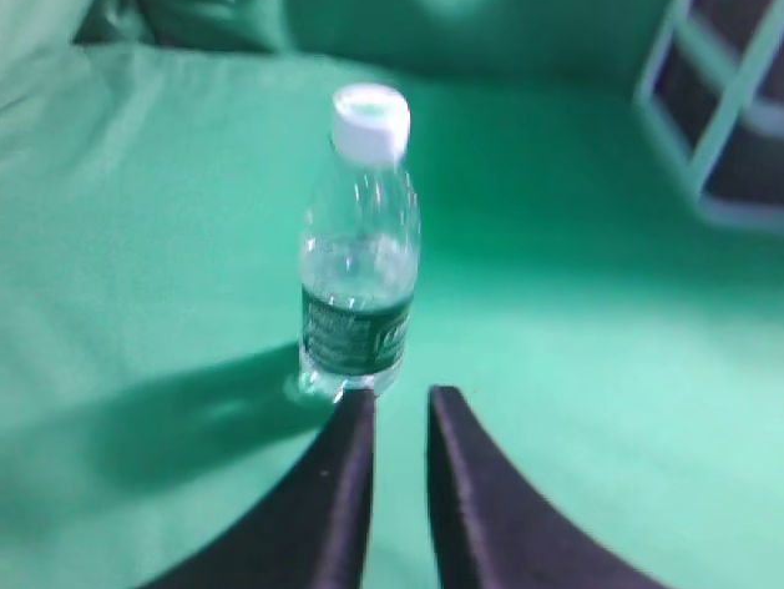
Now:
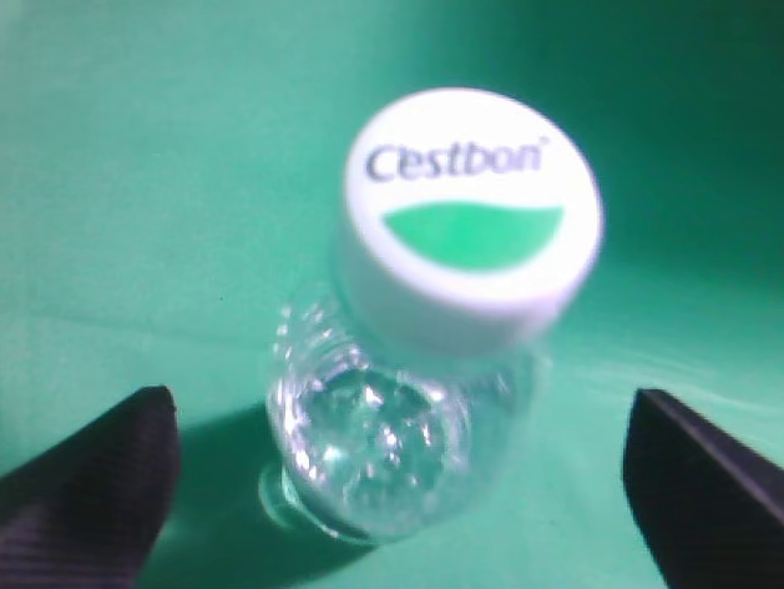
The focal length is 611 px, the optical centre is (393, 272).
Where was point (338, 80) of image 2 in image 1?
[317, 187]
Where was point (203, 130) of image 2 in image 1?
[236, 216]
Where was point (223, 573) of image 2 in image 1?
[268, 429]
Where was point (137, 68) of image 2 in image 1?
[192, 188]
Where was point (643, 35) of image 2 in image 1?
[507, 155]
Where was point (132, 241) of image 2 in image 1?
[197, 273]
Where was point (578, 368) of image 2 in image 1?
[481, 319]
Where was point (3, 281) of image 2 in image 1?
[119, 297]
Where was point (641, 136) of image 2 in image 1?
[510, 204]
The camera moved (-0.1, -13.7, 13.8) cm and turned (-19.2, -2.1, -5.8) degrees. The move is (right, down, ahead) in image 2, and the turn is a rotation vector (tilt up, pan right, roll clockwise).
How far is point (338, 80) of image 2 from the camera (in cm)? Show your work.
Same point in image 1: (317, 187)
Lens distortion: small
Without the rotation = (317, 187) rotated by (19.2, 2.1, 5.8) degrees = (354, -47)
Disparity in y = -47 - 80 = -127 px
Pixels from centre = -47 - 272 = -319 px
Depth = (focal length * move down - pixels from centre * move ahead) / disparity = (611 * (-13.7) - (-319) * 13.8) / (-127) = (-8370.7 - (-4402.2)) / (-127) = -3968.5 / (-127) = 31.2 cm
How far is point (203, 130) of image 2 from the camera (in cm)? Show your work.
Same point in image 1: (236, 216)
Lens distortion: small
Without the rotation = (236, 216) rotated by (19.2, 2.1, 5.8) degrees = (264, -20)
Disparity in y = -20 - 130 = -150 px
Pixels from centre = -20 - 272 = -292 px
Depth = (focal length * move down - pixels from centre * move ahead) / disparity = (611 * (-13.7) - (-292) * 13.8) / (-150) = (-8370.7 - (-4029.6)) / (-150) = -4341.1 / (-150) = 28.9 cm
